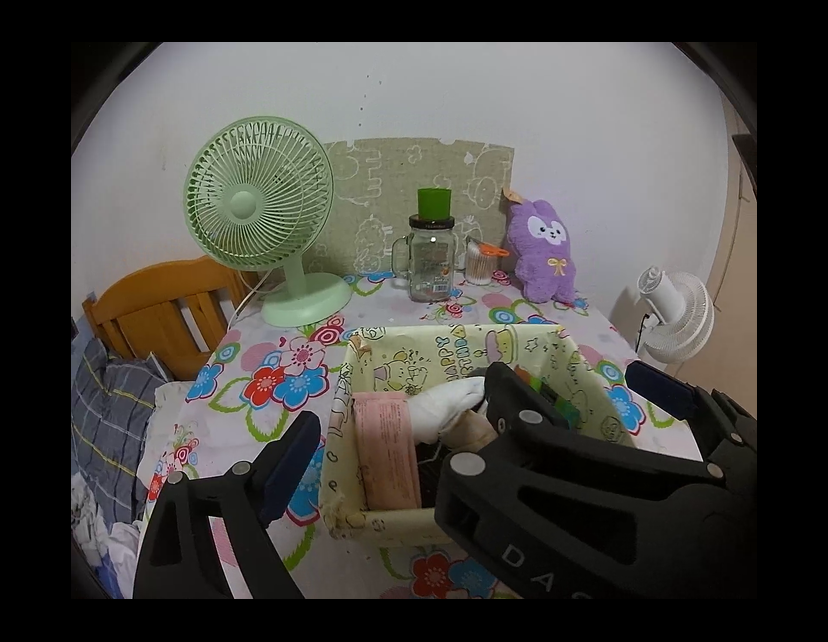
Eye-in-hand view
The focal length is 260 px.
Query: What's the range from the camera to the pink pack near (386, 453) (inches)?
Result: 5.9
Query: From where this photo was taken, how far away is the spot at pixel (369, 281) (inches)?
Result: 19.9
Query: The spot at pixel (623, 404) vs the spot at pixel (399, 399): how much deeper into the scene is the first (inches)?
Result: 3.9
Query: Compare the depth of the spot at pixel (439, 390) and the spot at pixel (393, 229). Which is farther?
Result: spot at pixel (393, 229)
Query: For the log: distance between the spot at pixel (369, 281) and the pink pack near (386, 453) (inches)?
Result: 16.0
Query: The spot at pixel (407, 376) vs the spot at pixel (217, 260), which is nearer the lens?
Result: spot at pixel (407, 376)
